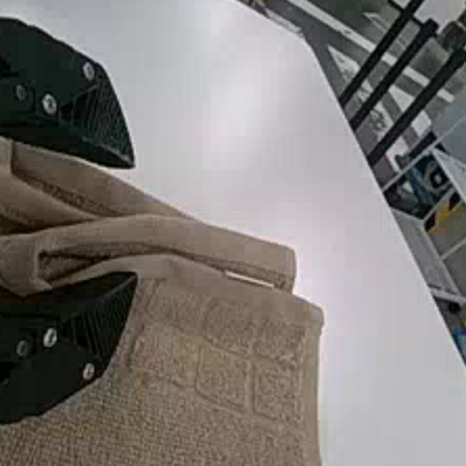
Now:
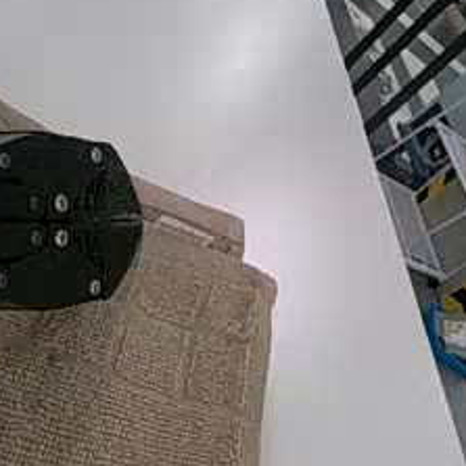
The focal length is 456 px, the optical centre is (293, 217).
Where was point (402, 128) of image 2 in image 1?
[400, 160]
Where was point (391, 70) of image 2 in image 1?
[382, 106]
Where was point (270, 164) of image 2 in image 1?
[289, 201]
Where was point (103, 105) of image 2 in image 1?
[142, 166]
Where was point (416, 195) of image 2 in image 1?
[424, 223]
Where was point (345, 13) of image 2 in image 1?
[331, 60]
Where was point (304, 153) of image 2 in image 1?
[317, 189]
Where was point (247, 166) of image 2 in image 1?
[269, 205]
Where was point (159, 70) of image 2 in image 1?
[183, 131]
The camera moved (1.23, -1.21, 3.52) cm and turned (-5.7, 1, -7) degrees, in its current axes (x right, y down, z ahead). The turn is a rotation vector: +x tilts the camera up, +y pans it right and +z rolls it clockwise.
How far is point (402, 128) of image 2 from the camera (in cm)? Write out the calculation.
Same point in image 1: (400, 160)
Lens distortion: small
With the camera's turn undone = (400, 160) rotated by (5.7, -1, 7) degrees = (402, 127)
Shift in y = 127 - 128 = -1 px, too small to triangulate
Depth: about 277.0 cm
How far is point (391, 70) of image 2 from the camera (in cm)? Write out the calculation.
Same point in image 1: (382, 106)
Lens distortion: small
With the camera's turn undone = (382, 106) rotated by (5.7, -1, 7) degrees = (392, 69)
Shift in x = 392 - 391 = 1 px, too small to triangulate
Depth: about 382.2 cm
